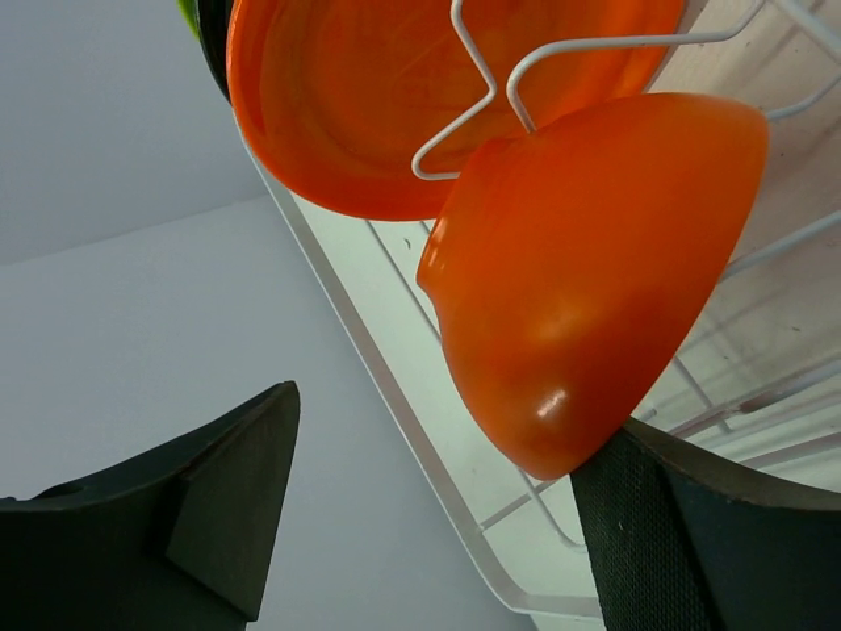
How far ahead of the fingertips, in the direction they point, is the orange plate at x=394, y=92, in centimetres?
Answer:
Roughly 8.1 cm.
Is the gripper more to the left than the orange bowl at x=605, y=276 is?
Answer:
yes
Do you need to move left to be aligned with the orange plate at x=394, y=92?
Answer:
yes
